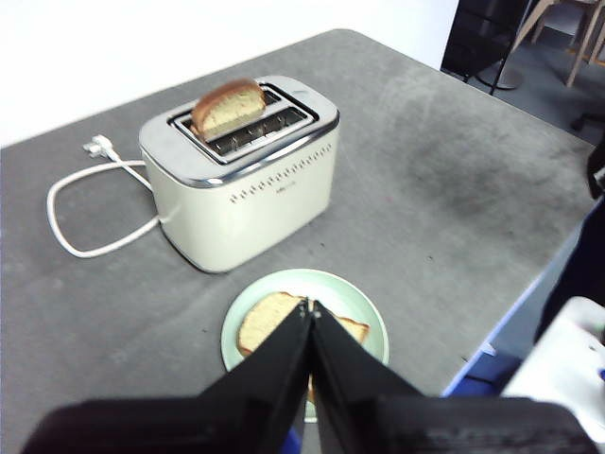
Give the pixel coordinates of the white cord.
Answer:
(52, 210)

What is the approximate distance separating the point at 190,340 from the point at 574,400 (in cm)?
46.5

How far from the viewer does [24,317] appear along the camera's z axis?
0.537 metres

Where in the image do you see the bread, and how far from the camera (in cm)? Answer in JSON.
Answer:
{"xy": [269, 317], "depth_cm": 53.8}

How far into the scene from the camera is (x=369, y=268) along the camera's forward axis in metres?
0.624

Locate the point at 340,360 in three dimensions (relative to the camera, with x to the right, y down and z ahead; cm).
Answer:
(0.7, 2.8, 9.2)

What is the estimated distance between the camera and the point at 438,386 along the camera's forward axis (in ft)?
1.682

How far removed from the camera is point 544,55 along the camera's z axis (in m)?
2.904

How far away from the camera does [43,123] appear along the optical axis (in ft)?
2.548

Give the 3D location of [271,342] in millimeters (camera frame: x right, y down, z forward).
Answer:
(-9, 27, 101)

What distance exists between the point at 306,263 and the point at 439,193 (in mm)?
282

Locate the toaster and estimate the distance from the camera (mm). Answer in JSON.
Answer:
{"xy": [241, 175], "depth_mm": 481}

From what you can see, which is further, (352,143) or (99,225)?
(352,143)

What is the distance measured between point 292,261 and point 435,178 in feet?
1.051

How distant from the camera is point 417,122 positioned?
0.885 metres

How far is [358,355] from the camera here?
0.310ft

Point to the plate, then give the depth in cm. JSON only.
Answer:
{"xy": [364, 307], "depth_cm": 56.7}

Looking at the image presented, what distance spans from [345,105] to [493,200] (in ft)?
1.196

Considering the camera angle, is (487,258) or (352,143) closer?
(487,258)

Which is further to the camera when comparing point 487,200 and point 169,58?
point 169,58

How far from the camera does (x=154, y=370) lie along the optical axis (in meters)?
0.503
